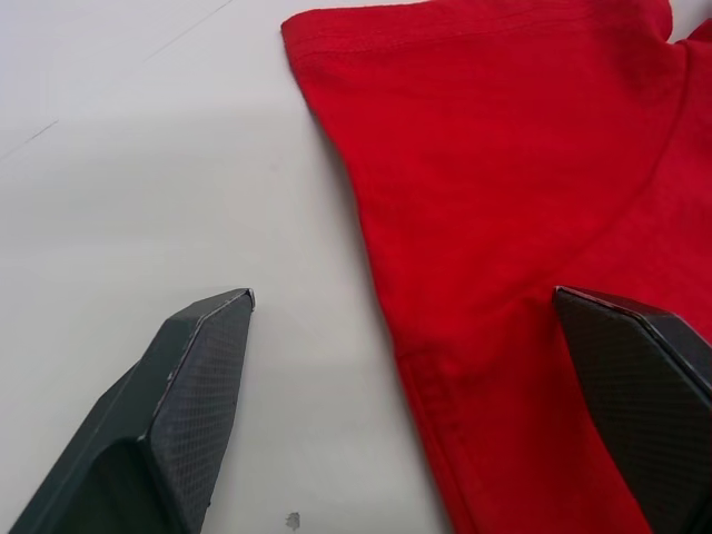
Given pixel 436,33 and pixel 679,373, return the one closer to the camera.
pixel 679,373

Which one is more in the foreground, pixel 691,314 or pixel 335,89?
pixel 691,314

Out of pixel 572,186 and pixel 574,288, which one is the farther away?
pixel 572,186

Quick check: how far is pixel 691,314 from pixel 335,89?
roughly 10.8 centimeters

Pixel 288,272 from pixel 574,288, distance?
roughly 6.3 centimeters

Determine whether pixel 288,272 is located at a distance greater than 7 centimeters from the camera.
yes

